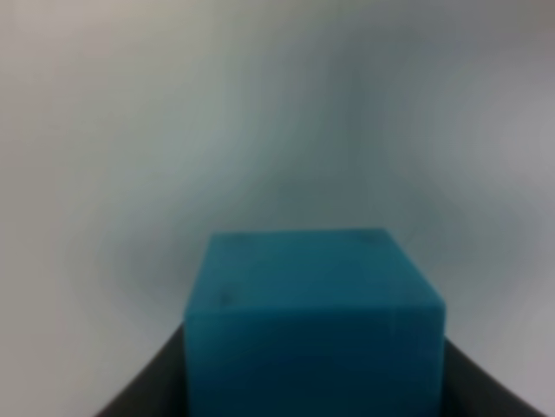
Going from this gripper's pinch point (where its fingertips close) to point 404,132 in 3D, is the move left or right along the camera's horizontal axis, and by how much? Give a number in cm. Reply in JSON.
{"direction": "right", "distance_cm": 3.6}

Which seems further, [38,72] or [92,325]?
[92,325]

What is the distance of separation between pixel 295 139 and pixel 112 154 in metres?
0.055

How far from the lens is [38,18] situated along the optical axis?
0.141 metres

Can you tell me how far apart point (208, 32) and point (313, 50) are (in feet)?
0.100

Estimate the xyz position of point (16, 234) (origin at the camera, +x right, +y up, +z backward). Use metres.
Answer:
(-0.080, -0.007, -0.162)

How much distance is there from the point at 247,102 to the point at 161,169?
0.033m

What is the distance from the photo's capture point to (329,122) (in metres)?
0.160

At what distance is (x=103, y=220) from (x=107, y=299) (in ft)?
0.093

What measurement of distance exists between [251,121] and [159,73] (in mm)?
30

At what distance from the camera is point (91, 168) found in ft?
0.517

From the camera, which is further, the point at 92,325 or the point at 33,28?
the point at 92,325

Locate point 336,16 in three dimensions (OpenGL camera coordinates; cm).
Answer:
(1.7, 5.5, -14.9)

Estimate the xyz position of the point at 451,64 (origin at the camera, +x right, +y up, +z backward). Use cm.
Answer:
(5.3, 4.4, -15.8)

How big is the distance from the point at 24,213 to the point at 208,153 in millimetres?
59

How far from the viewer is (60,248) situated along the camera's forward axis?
0.166 meters

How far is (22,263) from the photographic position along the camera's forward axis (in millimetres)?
166

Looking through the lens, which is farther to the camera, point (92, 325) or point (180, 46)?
point (92, 325)

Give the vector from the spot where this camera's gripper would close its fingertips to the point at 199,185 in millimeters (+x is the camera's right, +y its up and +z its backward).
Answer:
(-28, 39, -43)

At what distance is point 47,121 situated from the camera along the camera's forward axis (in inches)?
5.95

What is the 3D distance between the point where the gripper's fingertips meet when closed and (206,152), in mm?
68

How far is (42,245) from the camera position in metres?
0.165

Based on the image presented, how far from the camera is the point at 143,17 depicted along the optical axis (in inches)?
5.68

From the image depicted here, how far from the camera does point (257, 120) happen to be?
158mm
